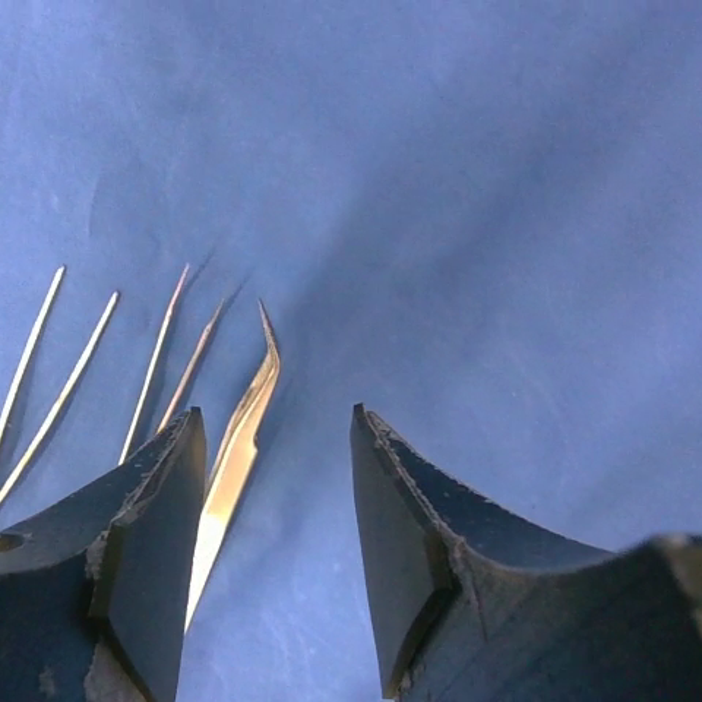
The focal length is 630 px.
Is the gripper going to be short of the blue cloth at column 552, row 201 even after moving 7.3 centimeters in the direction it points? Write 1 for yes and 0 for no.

0

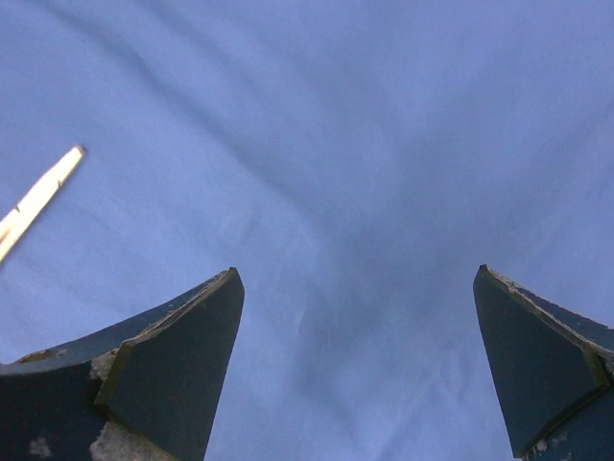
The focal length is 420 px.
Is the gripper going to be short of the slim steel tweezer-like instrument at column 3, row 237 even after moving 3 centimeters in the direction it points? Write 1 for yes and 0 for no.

1

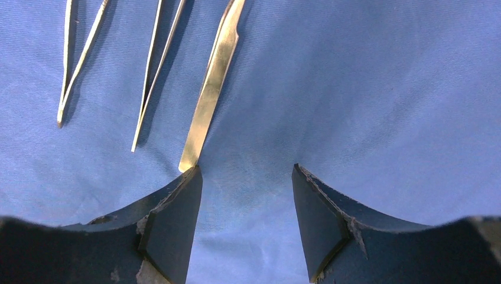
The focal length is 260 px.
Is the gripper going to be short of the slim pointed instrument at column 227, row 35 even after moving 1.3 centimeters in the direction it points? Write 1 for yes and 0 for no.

1

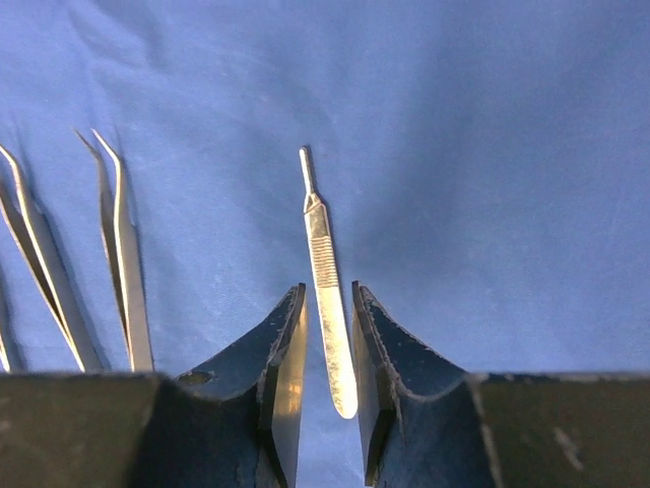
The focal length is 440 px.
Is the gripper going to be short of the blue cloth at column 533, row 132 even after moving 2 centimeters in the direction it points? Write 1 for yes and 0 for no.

1

